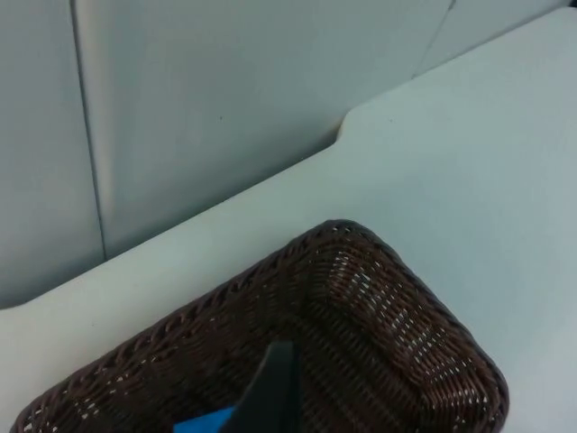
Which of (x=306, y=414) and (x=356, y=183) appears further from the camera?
(x=356, y=183)

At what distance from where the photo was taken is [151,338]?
14.01 inches

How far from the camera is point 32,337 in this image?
1.341 ft

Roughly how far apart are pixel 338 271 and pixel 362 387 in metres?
0.091

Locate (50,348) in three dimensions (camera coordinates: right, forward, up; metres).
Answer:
(-0.176, 0.407, -0.089)

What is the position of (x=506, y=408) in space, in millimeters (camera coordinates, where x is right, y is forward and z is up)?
(148, 387, -126)

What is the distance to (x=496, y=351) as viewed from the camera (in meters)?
0.489

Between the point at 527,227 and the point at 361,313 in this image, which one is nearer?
the point at 361,313

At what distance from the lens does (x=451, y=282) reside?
51.8cm

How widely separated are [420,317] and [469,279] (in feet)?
0.413

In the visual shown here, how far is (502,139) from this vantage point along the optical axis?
0.645m

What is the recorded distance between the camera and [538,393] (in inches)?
18.70

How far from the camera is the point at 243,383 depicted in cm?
41.0

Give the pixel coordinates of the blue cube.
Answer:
(205, 422)

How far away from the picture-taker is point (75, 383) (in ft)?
1.091

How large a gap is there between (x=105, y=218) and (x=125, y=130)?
10.0 cm

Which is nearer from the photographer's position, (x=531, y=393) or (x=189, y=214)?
(x=531, y=393)

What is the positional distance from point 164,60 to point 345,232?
18.3cm
